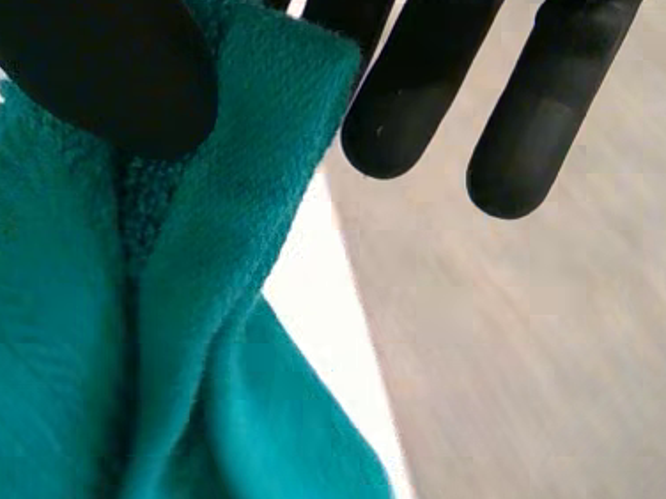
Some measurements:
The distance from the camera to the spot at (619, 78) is 71.2 cm.
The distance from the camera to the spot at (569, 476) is 58.8 cm.
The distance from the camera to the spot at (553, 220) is 68.2 cm.
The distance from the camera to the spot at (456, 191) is 74.0 cm.
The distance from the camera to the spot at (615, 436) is 58.5 cm.
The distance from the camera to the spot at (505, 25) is 80.0 cm.
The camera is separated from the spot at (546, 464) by 60.0 cm.
